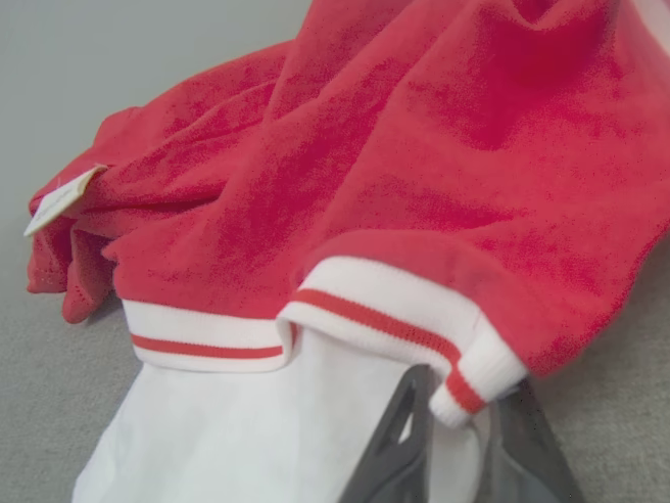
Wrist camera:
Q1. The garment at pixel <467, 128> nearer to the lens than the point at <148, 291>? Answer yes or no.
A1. yes

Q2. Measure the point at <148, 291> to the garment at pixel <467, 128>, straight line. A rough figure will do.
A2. around 11 cm

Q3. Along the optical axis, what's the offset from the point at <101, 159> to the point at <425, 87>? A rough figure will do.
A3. around -9 cm

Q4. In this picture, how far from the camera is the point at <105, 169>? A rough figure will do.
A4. around 21 cm

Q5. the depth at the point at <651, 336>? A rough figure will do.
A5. around 9 cm

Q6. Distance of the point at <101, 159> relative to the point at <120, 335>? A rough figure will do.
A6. around 7 cm

